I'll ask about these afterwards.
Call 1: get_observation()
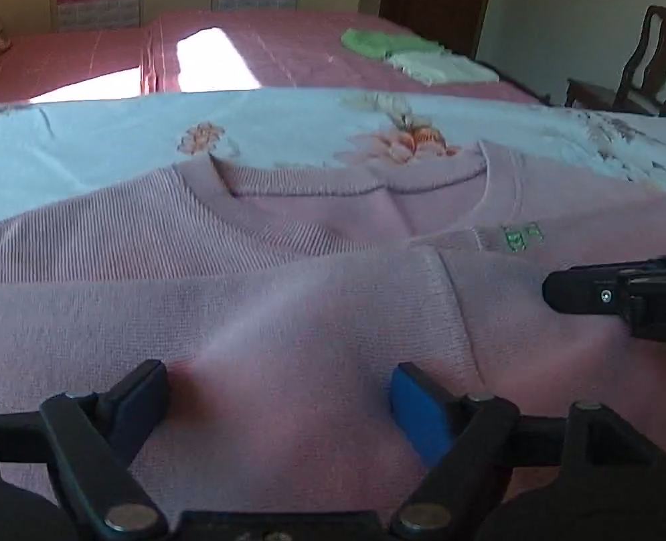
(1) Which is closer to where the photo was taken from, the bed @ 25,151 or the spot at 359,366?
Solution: The spot at 359,366
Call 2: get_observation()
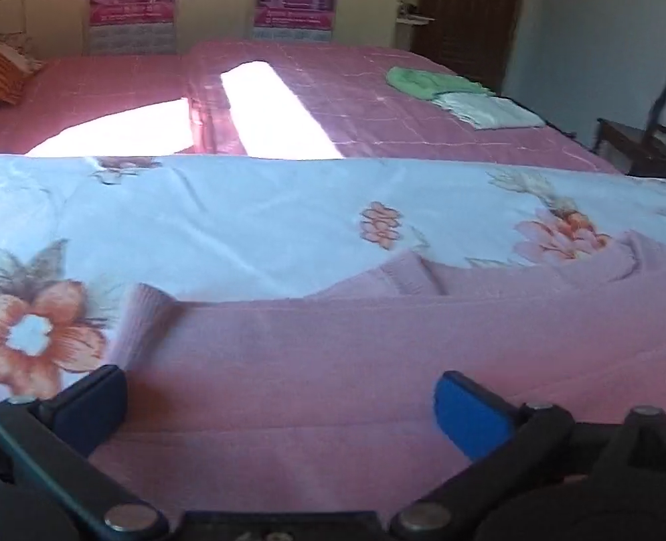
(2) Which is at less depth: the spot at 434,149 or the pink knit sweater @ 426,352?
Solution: The pink knit sweater @ 426,352
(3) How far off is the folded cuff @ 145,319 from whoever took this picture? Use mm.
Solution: 161 mm
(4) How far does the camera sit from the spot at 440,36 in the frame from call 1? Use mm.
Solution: 3085 mm
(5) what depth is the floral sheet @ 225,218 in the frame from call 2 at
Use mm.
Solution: 238 mm
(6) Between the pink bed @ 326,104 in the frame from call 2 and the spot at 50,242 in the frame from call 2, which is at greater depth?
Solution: The pink bed @ 326,104 in the frame from call 2
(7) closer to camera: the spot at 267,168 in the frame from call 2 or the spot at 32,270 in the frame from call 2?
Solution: The spot at 32,270 in the frame from call 2
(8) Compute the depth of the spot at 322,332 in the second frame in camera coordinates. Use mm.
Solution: 183 mm
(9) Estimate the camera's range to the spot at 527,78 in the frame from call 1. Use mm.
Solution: 3034 mm
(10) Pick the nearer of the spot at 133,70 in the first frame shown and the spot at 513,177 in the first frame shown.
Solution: The spot at 513,177 in the first frame shown
